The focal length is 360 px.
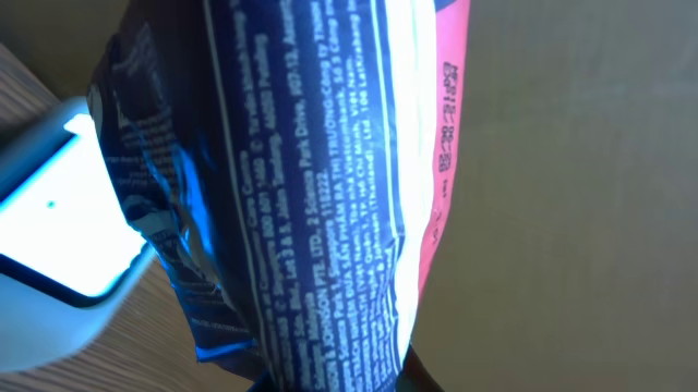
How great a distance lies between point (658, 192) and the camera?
304 millimetres

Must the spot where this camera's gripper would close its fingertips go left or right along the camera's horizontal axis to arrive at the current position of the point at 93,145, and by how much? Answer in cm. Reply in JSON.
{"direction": "left", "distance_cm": 12.3}

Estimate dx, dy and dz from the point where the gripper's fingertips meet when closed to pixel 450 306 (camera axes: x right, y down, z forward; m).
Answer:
(0.131, 0.105, 0.343)

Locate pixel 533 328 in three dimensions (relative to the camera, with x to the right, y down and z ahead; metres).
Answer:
(0.251, 0.179, 0.469)

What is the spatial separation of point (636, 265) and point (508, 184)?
20.1 cm

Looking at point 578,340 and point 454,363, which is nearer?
point 578,340

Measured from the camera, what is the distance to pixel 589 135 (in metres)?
0.265

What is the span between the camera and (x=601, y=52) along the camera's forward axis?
0.222m

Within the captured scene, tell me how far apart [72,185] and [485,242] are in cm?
33.3

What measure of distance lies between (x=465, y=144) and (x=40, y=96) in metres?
0.301

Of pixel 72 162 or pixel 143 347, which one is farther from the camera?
pixel 143 347

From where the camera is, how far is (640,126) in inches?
10.22

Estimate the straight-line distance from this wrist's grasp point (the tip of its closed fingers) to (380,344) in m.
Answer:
0.035

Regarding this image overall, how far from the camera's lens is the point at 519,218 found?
0.329m

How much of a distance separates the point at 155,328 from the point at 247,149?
0.287 meters

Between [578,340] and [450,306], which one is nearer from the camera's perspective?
[450,306]

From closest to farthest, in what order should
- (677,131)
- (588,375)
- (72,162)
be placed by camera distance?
(72,162) < (677,131) < (588,375)

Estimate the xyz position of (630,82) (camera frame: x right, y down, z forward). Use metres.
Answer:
(0.192, -0.076, 0.235)

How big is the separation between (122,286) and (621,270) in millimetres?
458

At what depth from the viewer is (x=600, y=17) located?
20.8 centimetres

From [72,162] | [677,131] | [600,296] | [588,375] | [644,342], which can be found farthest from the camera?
[588,375]

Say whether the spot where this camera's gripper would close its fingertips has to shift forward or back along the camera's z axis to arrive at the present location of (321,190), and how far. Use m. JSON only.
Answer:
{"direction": "back", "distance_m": 0.040}

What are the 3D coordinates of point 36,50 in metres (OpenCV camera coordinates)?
(-0.199, -0.093, 0.226)

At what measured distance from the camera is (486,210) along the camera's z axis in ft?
1.057

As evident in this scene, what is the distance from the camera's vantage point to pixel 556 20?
21.0 cm

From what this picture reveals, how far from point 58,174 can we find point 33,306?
5.9cm

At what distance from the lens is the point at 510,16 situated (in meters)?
0.210
